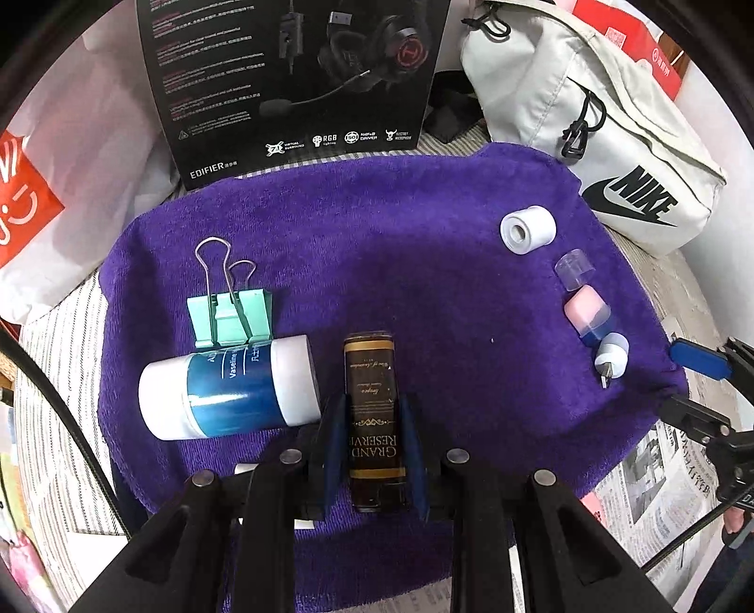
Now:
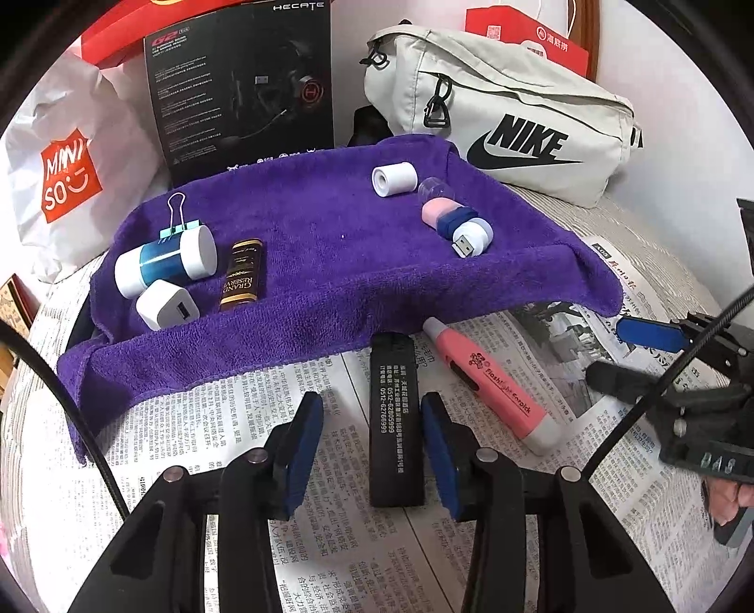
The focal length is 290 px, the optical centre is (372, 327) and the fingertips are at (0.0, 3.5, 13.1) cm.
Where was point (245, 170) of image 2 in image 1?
[317, 172]
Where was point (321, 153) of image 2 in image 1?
[433, 160]
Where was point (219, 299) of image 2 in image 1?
[345, 468]
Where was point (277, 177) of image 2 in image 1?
[364, 187]
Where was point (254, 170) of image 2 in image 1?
[332, 175]
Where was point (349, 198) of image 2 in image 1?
[471, 246]
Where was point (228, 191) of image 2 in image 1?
[288, 206]
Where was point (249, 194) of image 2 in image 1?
[322, 213]
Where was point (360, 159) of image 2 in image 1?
[479, 178]
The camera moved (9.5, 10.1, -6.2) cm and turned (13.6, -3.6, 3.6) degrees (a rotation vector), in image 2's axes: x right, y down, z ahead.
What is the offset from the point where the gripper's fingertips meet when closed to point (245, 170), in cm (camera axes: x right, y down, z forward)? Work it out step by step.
Same point in image 1: (317, 172)
Lens distortion: too large to triangulate
Depth ≈ 23.1 cm
Right of the camera ≈ -12.2 cm
Down from the camera ≈ -15.2 cm
Offset = (right, down, depth) - fingertips = (-12.2, -15.2, 23.1) - (0.0, 3.5, 13.1) = (-12.2, -18.7, 10.0) cm
If I closed now, would that point be between the fingertips? no
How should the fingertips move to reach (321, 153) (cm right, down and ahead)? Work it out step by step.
Same point in image 1: (433, 160)
Lens distortion: too large to triangulate
Depth ≈ 24.5 cm
Right of the camera ≈ -5.0 cm
Down from the camera ≈ -17.1 cm
Offset = (right, down, depth) - fingertips = (-5.0, -17.1, 24.5) - (0.0, 3.5, 13.1) = (-5.0, -20.6, 11.4) cm
If I closed now, would that point be between the fingertips? no
